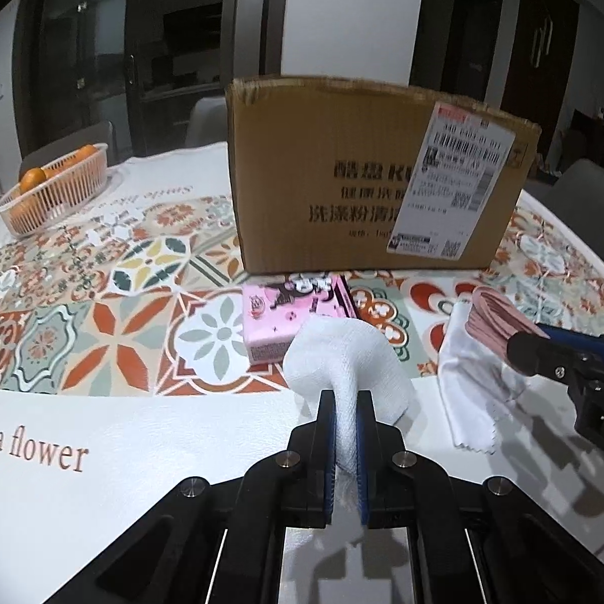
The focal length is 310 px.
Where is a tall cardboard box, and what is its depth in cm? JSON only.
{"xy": [322, 153], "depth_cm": 17.6}
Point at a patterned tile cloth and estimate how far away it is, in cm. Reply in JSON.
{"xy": [115, 303], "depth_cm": 21.1}
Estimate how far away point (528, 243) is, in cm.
34.5
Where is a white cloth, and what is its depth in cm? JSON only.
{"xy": [481, 389], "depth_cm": 18.6}
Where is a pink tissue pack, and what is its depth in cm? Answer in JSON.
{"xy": [274, 309], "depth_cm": 18.2}
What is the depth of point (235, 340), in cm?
19.9
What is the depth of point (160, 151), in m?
2.52
